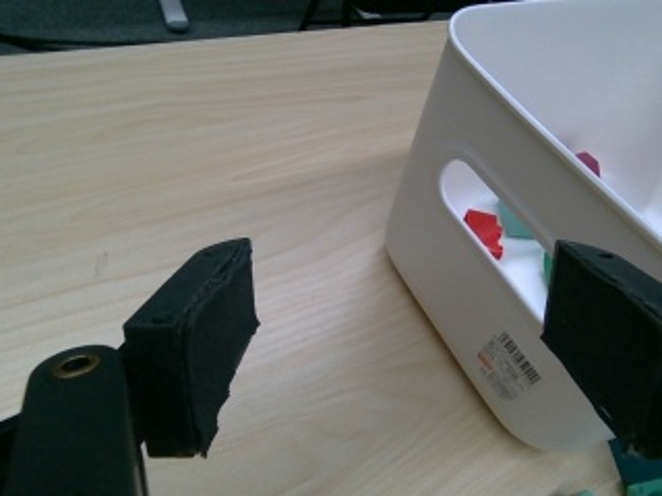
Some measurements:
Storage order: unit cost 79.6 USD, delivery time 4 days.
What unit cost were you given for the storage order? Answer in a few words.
79.6 USD

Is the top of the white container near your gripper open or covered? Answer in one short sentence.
The top of the white container is open.

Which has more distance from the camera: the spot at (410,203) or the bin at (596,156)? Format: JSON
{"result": "bin at (596,156)"}

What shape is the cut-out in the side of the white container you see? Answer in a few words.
An elongated, rounded slot

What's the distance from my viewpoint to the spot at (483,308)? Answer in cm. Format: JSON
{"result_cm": 20}

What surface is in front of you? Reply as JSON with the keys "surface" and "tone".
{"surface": "wood-grain tabletop", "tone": "light"}

